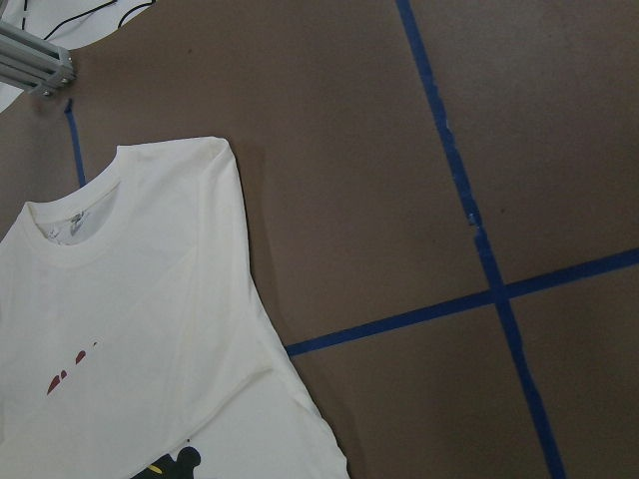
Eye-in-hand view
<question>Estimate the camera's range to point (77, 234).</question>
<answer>53.4 cm.</answer>
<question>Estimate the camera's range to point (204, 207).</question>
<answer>45.5 cm.</answer>
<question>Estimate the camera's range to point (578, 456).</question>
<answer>30.9 cm.</answer>
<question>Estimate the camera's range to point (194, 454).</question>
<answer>44.0 cm.</answer>
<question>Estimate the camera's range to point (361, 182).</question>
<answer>39.0 cm.</answer>
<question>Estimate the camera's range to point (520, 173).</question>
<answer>33.7 cm.</answer>
